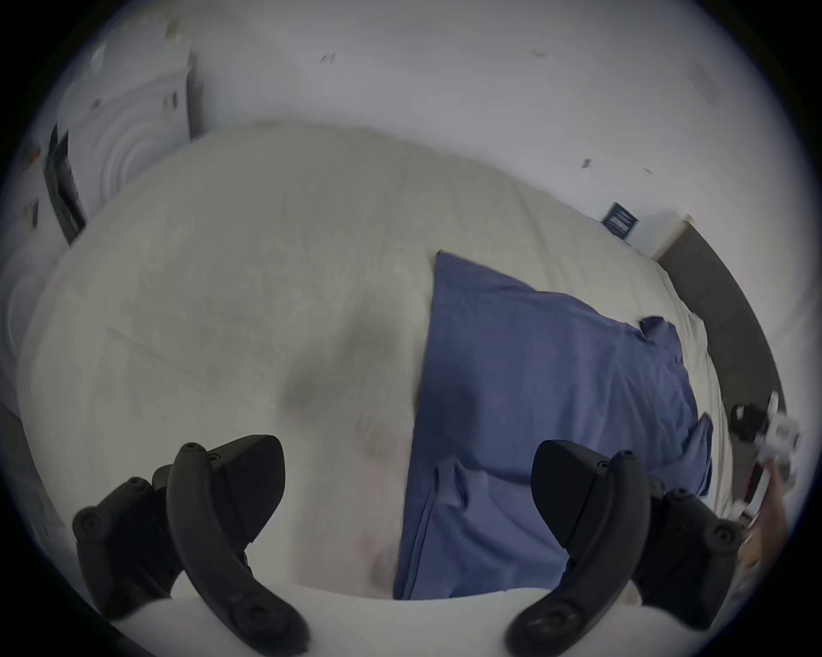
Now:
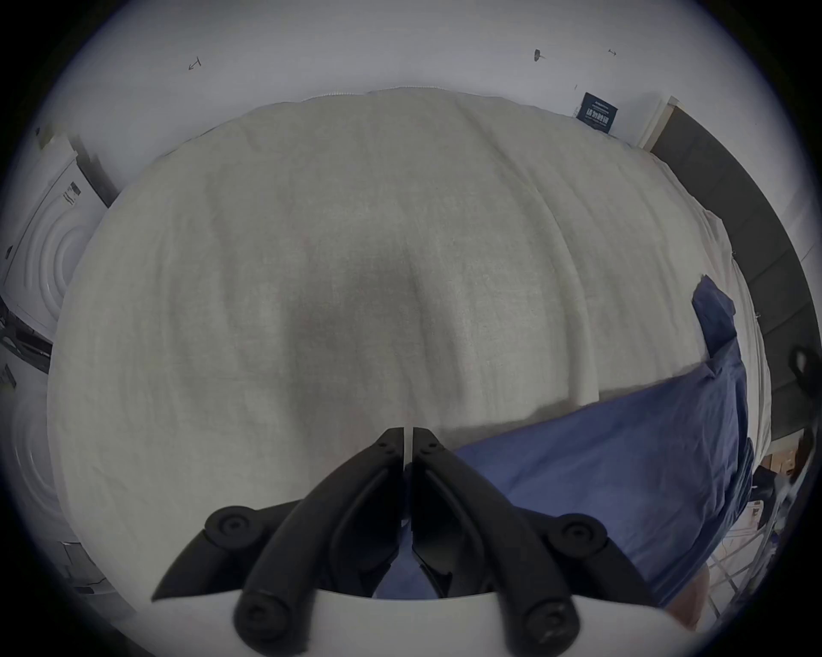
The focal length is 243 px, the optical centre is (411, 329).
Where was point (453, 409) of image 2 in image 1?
[499, 357]
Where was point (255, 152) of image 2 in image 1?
[372, 167]
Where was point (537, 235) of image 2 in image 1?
[553, 291]
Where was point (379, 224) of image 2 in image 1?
[466, 253]
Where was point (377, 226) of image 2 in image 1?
[465, 254]
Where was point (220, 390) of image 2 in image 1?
[345, 301]
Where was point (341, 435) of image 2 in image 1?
[434, 350]
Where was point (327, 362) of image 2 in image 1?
[432, 310]
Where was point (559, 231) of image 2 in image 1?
[566, 294]
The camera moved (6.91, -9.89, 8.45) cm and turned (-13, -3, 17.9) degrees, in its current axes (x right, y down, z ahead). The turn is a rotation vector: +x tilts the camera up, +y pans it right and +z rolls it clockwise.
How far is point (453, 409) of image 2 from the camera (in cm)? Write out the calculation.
Same point in image 1: (499, 357)
Lens distortion: small
Corrected for the turn = (499, 357) rotated by (13, 3, -17.9) degrees = (511, 271)
Disparity in y = 271 − 409 = -138 px
Pixels from centre = 271 − 329 = -58 px
Depth = (focal length × move down − pixels from centre × move ahead) ÷ disparity = (243 × (-9.89) − (-58) × 8.45) ÷ (-138) = (-2403.27 − (-490.1)) ÷ (-138) = -1913.17 ÷ (-138) = 13.9 cm
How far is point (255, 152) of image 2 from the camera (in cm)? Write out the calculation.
Same point in image 1: (372, 167)
Lens distortion: too large to triangulate
Depth by eye ≈ 25.4 cm
